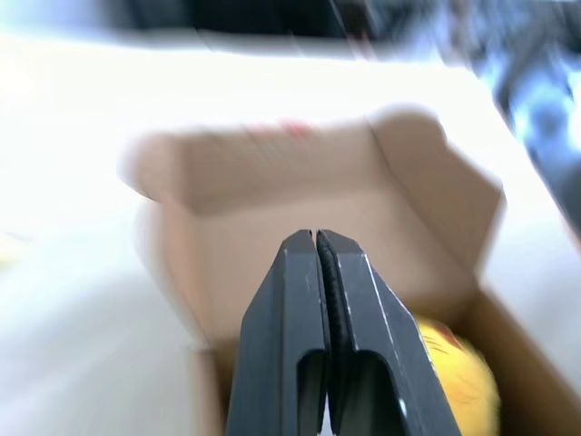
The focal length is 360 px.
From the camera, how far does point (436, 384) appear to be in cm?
5.6

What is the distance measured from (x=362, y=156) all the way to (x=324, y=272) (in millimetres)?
238

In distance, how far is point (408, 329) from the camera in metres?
0.062

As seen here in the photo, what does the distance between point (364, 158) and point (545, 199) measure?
0.227 metres

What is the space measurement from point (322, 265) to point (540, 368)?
18.3 cm

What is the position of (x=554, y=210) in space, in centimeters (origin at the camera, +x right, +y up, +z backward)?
(27.2, 0.9, -36.3)

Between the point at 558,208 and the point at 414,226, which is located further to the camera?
the point at 558,208

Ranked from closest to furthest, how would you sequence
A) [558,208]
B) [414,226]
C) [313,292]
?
[313,292], [414,226], [558,208]

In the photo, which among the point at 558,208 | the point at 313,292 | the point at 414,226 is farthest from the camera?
the point at 558,208

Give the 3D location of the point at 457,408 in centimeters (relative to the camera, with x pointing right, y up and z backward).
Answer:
(8.0, -9.0, -16.7)

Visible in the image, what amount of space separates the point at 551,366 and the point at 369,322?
0.186m

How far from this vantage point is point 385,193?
29.1cm

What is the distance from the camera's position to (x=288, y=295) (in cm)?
6.5

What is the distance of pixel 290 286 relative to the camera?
6.7 cm

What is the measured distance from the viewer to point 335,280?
0.071 metres

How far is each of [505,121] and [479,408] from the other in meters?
0.475

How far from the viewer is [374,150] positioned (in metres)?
0.299

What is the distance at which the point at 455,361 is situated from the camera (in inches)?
7.06

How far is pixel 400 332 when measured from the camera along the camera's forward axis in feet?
0.201

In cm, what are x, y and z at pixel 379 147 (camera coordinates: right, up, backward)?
(7.4, 6.0, -30.0)

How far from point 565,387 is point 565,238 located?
0.663 feet
